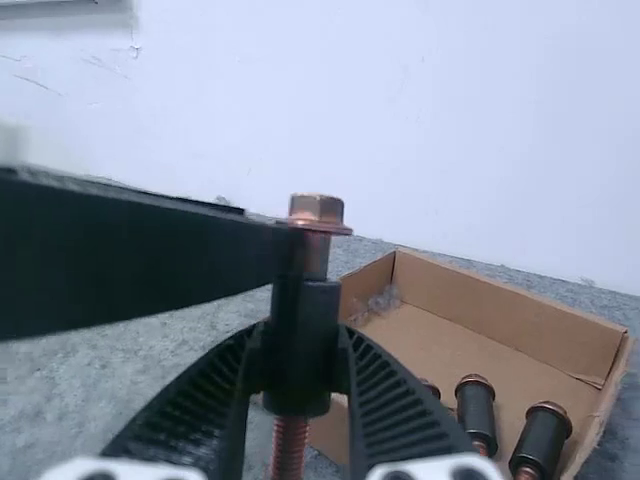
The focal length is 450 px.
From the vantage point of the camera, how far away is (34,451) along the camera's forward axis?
0.23 meters

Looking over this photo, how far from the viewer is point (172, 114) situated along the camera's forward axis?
60.0 centimetres

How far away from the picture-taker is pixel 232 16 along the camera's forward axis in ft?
1.66

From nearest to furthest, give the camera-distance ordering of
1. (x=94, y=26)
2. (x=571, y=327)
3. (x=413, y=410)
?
(x=413, y=410) < (x=571, y=327) < (x=94, y=26)

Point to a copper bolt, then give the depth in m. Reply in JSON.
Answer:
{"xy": [316, 212], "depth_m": 0.123}

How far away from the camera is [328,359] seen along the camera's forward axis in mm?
121

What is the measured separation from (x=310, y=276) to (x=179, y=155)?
0.55m

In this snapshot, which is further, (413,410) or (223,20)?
(223,20)

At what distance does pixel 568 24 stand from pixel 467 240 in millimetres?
213

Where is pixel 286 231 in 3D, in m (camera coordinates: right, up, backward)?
(-0.007, 0.001, -0.113)

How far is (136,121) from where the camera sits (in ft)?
2.08

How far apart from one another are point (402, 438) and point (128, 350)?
0.920ft

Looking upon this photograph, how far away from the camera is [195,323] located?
34.8cm

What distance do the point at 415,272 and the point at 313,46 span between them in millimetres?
269

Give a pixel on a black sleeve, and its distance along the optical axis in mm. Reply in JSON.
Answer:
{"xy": [300, 350], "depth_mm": 117}

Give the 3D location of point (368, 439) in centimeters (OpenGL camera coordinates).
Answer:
(1.0, -3.7, -8.3)

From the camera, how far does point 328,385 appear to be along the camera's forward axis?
0.12 m

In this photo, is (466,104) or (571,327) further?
(466,104)

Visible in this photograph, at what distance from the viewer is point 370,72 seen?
1.498ft
